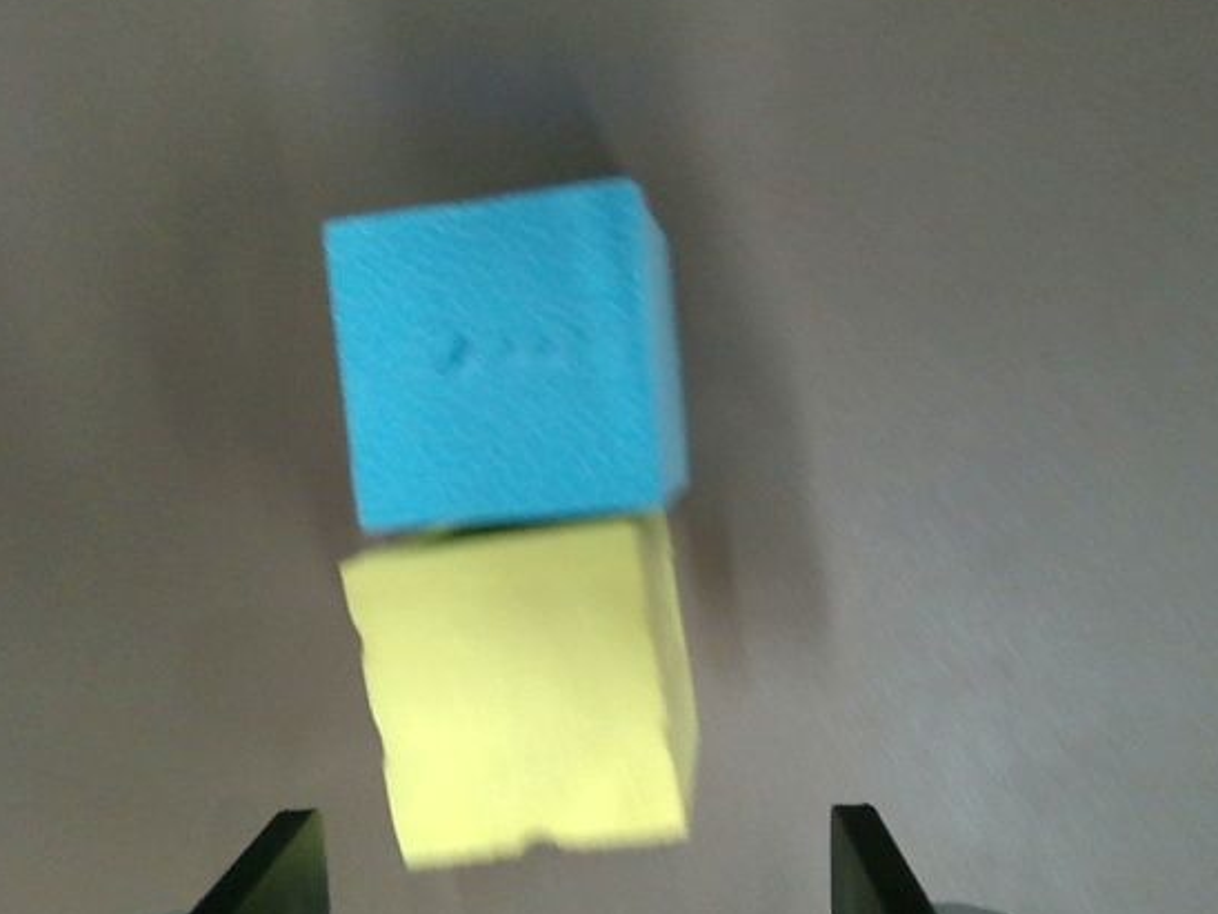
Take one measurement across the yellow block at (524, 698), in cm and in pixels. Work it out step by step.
Actual span ≈ 6.2 cm
Endpoints: (506, 529), (541, 843)
Span in the image = √((541 − 506)² + (843 − 529)²) = 316 px
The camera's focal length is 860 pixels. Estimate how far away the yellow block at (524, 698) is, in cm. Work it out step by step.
Distance from the camera = focal length × actual span ÷ span in the image = 860 × 6.2 ÷ 316 = 16.9 cm
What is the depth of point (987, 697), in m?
0.21
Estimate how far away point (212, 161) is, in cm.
22.0
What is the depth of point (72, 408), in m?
0.23
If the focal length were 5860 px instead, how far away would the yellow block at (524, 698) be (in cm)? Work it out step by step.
Distance from the camera = focal length × actual span ÷ span in the image = 5860 × 6.2 ÷ 316 = 115.0 cm
